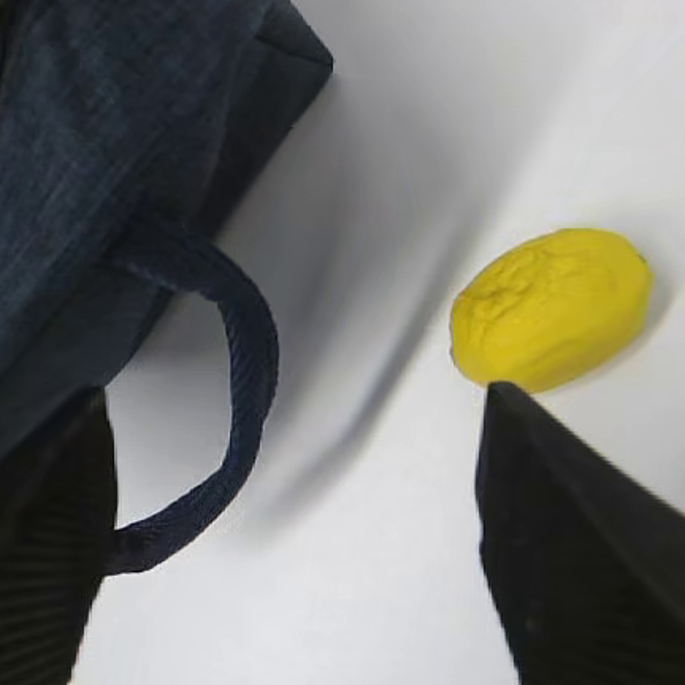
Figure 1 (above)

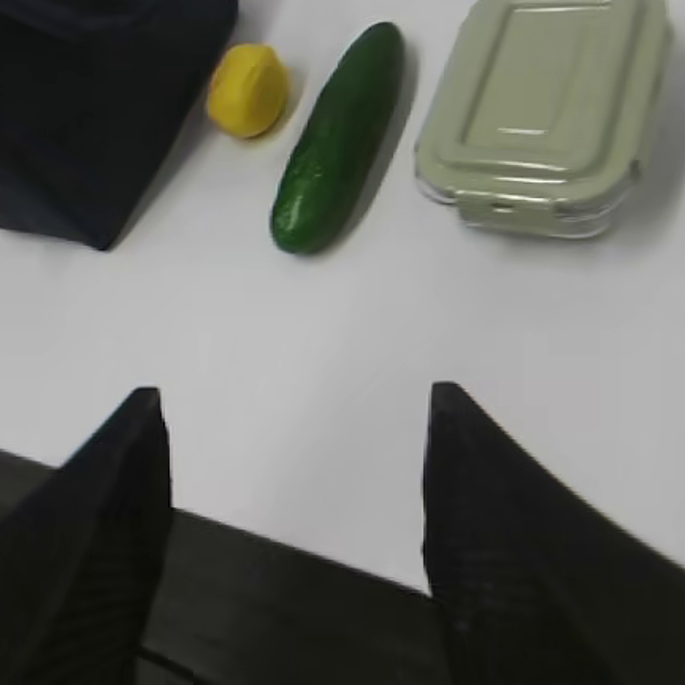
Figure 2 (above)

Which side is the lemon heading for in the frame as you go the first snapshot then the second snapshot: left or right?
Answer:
left
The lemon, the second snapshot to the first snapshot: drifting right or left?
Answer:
right
